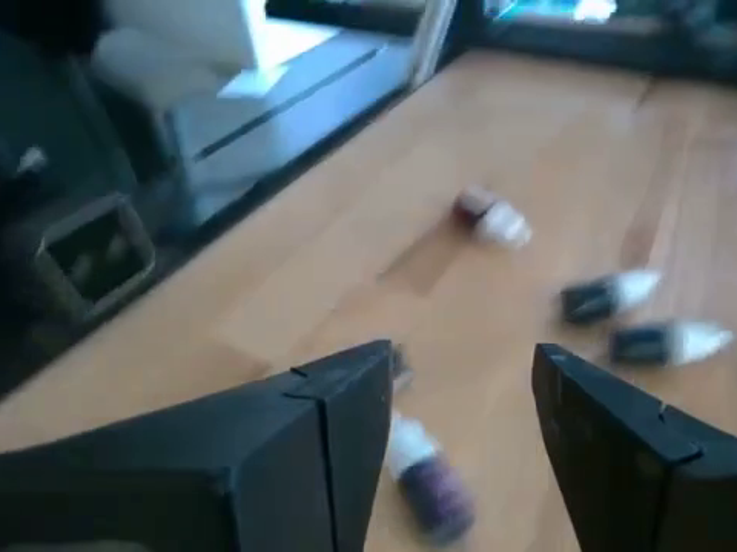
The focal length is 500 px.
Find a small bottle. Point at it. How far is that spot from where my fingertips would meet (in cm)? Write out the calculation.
Where the fingertips would meet: pixel (470, 362), depth ≈ 10.9 cm
Small bottle: pixel (602, 298), depth ≈ 22.8 cm
Ahead = object depth - fingertip depth = 22.8 - 10.9 = 11.9 cm
Right of the fingertips ≈ 7.2 cm
Down from the fingertips ≈ -0.9 cm
Distance = √(ahead² + right² + down²) = √(11.9² + 7.2² + (-0.9)²) = 13.9 cm
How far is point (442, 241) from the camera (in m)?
0.286
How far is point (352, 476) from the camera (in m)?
0.070
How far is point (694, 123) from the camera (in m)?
0.390
